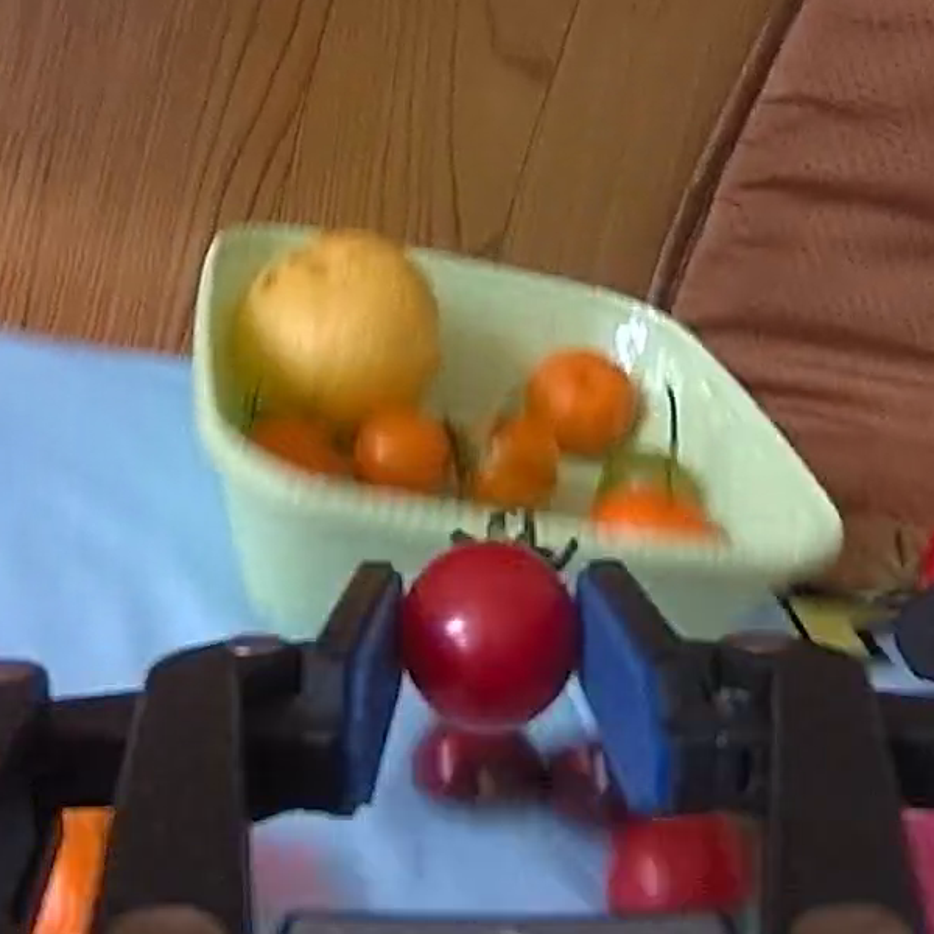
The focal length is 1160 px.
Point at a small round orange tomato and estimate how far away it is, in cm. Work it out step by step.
Location: (586, 400)
Edge pixels: (544, 358), (621, 439)
Apparent size = √((621 - 544)² + (439 - 358)²) = 112 px
Actual size ≈ 3.9 cm
Depth = focal length · actual size / apparent size = 1160 · 3.9 / 112 = 40.4 cm
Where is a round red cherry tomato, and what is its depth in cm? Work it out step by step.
Location: (491, 631)
Edge pixels: (489, 542), (489, 727)
Apparent size = 727 - 542 = 185 px
Actual size ≈ 2.4 cm
Depth = focal length · actual size / apparent size = 1160 · 2.4 / 185 = 15.0 cm
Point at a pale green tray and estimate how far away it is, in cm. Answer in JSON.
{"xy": [308, 533], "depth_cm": 25.8}
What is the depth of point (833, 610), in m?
0.366
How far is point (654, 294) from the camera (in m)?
0.476
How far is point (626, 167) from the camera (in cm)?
46.0
